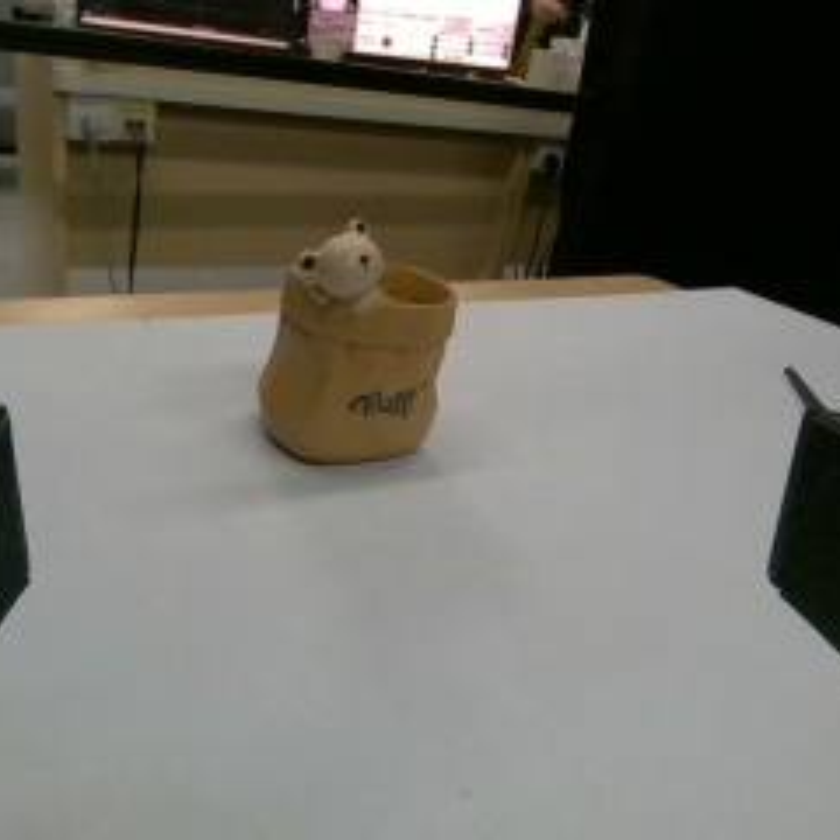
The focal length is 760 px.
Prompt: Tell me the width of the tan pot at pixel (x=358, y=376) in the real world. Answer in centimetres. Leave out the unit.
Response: 7.5

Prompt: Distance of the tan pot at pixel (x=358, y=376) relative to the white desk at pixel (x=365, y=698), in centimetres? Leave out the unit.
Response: 14.1

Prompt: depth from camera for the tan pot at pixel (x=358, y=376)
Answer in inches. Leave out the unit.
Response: 12.8

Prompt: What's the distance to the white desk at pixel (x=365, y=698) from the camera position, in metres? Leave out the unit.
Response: 0.227

